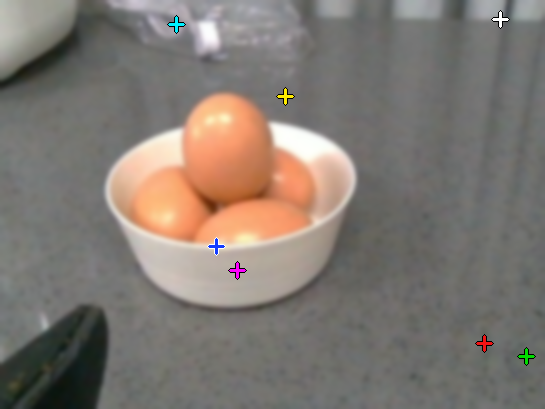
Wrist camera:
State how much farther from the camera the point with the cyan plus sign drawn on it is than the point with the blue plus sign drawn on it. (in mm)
338 mm
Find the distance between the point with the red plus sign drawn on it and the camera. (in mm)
265 mm
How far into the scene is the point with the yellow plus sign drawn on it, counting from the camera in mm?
502 mm
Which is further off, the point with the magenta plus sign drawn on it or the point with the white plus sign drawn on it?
The point with the white plus sign drawn on it
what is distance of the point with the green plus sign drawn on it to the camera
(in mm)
258 mm
